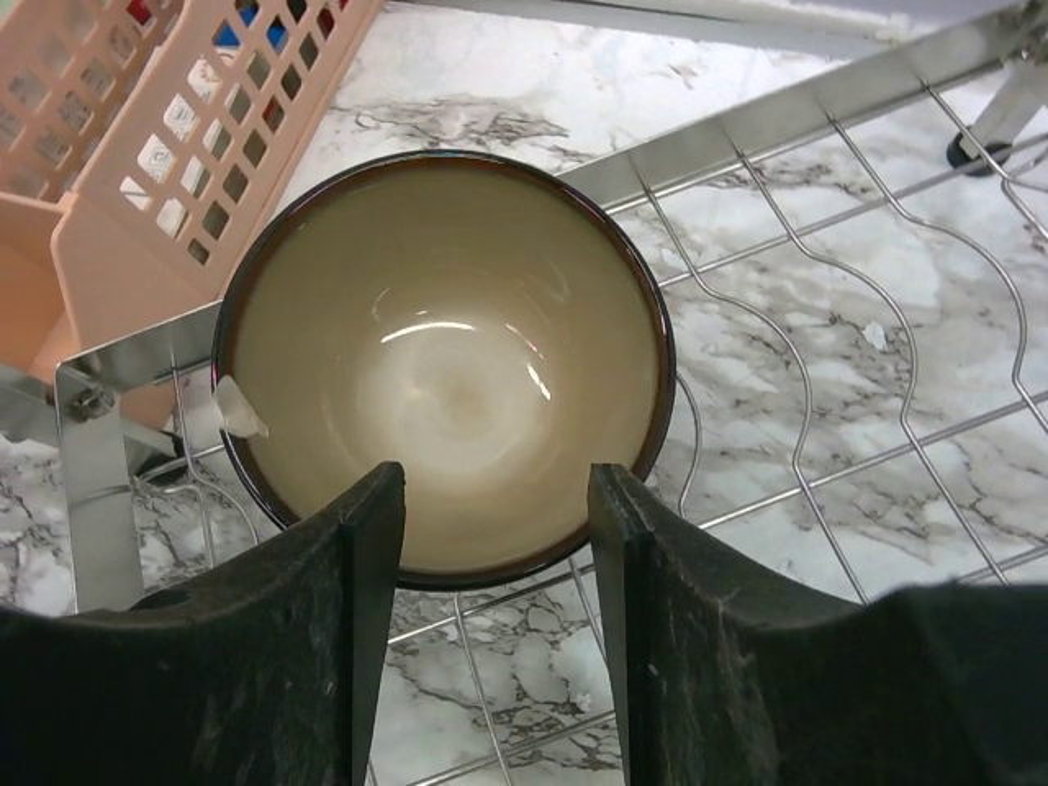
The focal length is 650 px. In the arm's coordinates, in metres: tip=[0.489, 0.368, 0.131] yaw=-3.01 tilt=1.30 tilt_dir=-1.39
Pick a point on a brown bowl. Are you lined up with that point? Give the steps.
Brown bowl: at (442, 315)
Where the gripper would land if lowered vertically: (516, 505)
Error right in the picture ≈ -0.021 m
Error up in the picture ≈ 0.059 m
Picture right, in the arm's axes = (cos(yaw), sin(yaw)) = (cos(-3.01), sin(-3.01)) = (-0.991, -0.131)
Picture up, in the arm's axes = (-sin(yaw), cos(yaw)) = (0.131, -0.991)
Move = error right × picture right + error up × picture up = -0.021 × (-0.991, -0.131) + 0.059 × (0.131, -0.991) = (0.029, -0.056) m
Goal = tip + move = (0.489, 0.368) + (0.029, -0.056) = (0.518, 0.312) m
Length of the move = √(0.029² + (-0.056)²) = 0.063 m
Lined up (within 0.02 m)? 0.063 ≥ 0.02, so no
